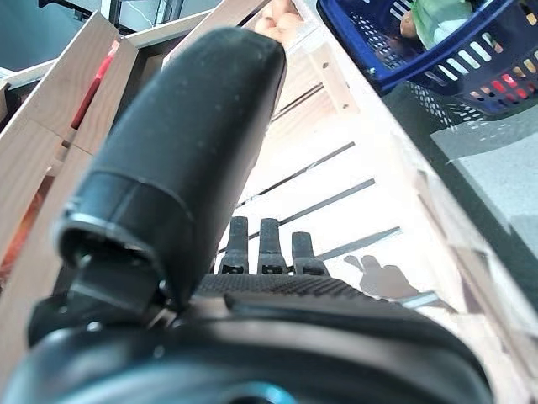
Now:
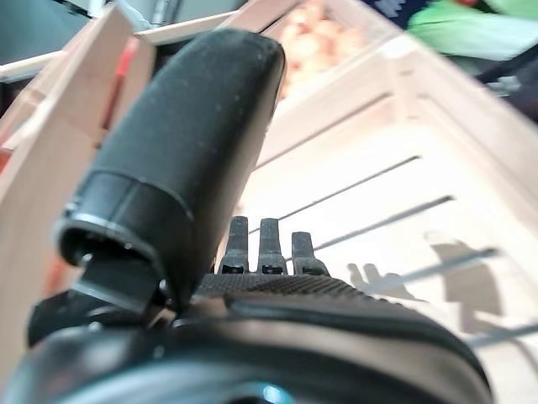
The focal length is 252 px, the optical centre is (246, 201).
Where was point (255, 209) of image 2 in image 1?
hidden
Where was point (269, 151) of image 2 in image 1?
hidden
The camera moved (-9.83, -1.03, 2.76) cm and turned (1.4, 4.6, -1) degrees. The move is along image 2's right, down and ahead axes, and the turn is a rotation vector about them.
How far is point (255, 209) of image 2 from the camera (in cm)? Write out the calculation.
Match in image 1: hidden, so can't triangulate
Estimated depth ≈ 39.1 cm
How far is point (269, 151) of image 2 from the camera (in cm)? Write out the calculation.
Match in image 1: hidden, so can't triangulate
Estimated depth ≈ 36.3 cm
